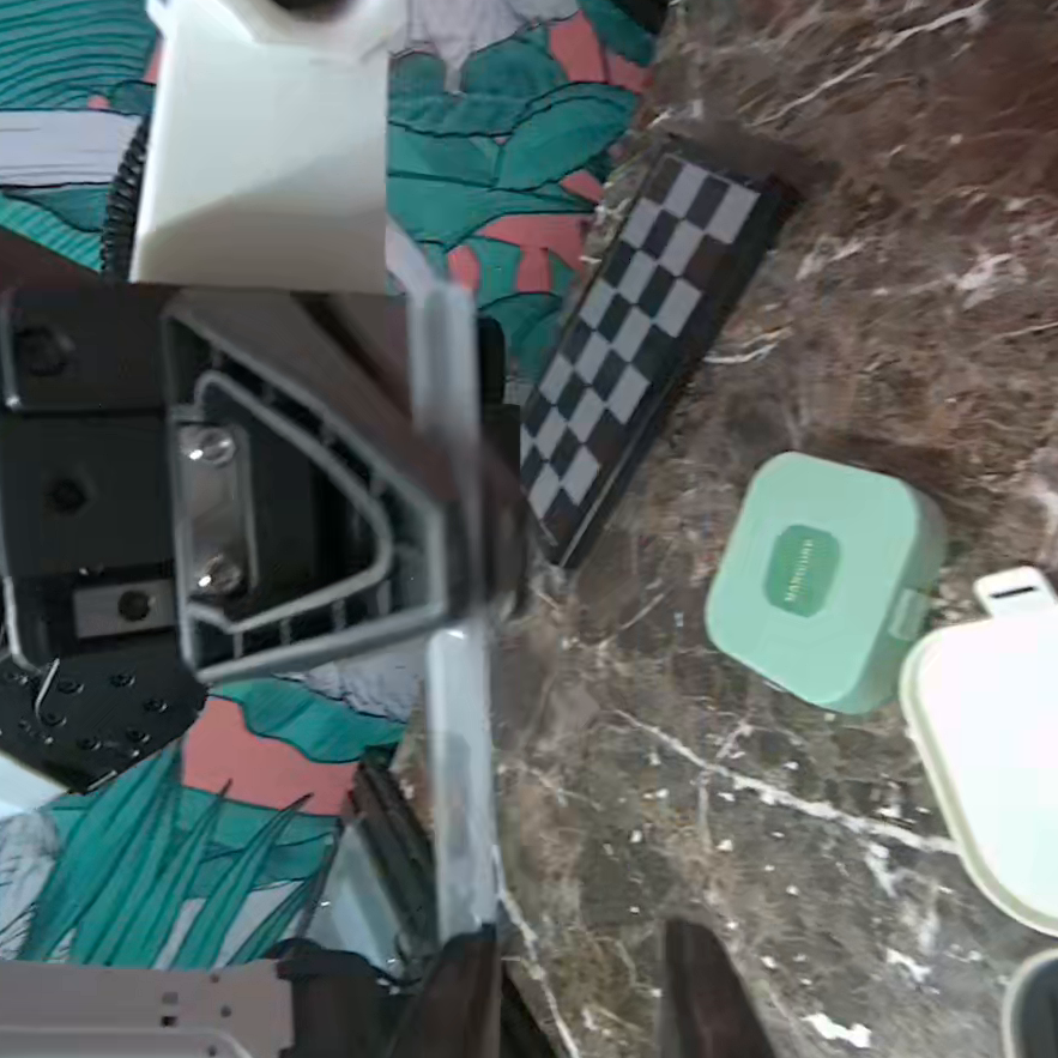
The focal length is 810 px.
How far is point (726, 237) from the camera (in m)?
0.52
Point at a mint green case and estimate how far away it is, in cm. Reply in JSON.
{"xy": [836, 546], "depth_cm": 38.5}
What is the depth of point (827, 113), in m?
0.51
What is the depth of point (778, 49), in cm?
57.5
